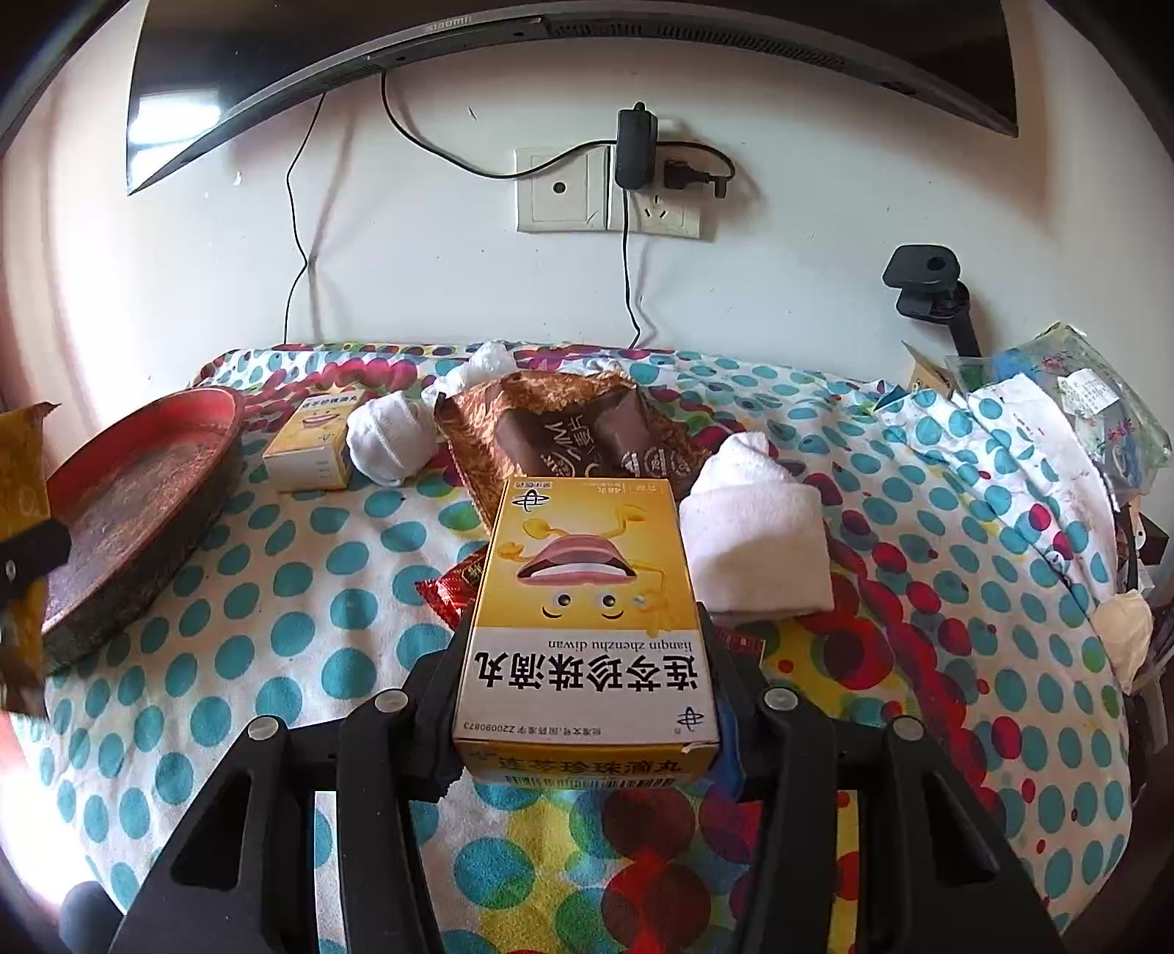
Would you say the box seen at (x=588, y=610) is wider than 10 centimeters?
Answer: no
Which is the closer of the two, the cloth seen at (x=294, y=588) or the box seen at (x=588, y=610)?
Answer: box
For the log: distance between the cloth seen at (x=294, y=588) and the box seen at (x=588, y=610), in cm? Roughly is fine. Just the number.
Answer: 17
